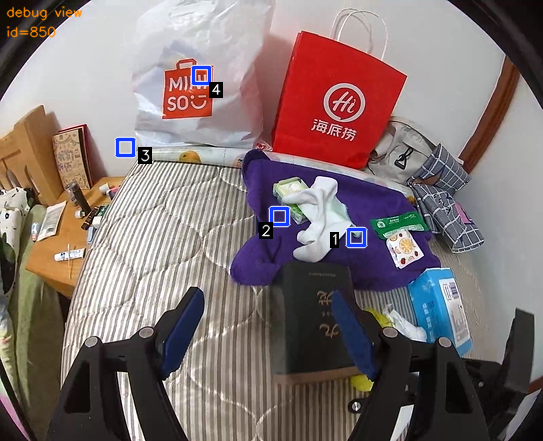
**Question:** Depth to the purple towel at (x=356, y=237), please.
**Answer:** about 32.2cm

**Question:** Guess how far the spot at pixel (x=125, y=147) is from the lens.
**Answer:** about 46.3cm

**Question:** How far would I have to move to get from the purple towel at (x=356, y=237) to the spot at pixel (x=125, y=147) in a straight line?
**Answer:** about 63.6cm

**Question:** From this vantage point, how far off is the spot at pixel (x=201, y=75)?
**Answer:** about 23.4cm

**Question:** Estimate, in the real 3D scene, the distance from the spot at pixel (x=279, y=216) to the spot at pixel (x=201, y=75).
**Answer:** about 25.6cm

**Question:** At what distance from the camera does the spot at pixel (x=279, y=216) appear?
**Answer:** about 31.4cm

